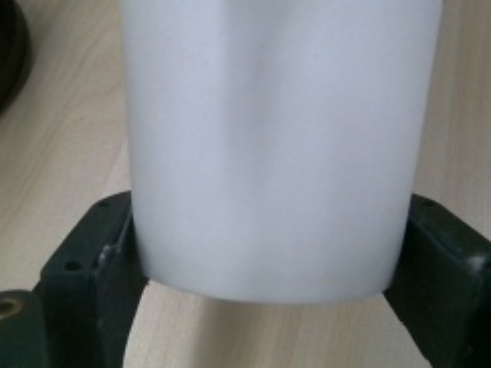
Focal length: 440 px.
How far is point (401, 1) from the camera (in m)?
0.063
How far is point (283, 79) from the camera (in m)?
0.063
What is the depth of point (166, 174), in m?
0.072
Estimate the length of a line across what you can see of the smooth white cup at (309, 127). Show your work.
Real span: about 4.9 cm
Opposite edges: (130, 127), (421, 127)
Apparent span = 421 - 130 = 291 px
